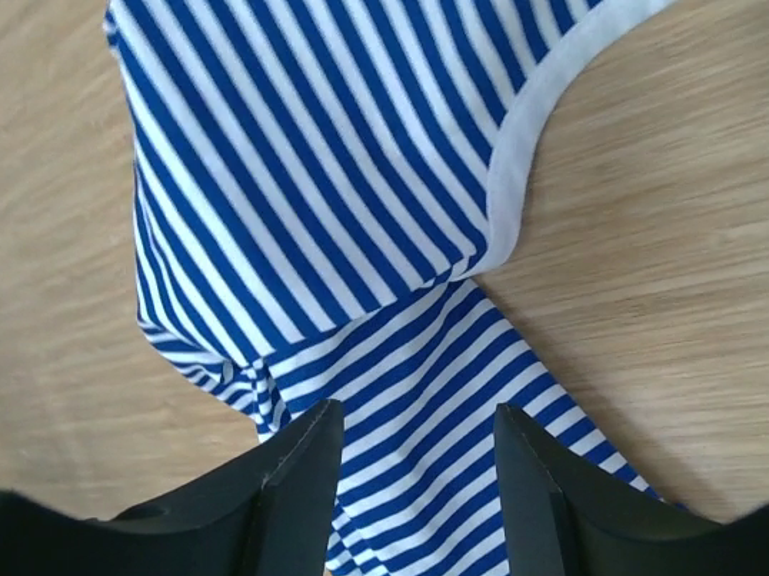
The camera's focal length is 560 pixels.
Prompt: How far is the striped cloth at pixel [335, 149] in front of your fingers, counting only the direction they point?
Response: approximately 7 centimetres

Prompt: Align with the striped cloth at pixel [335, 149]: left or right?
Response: left

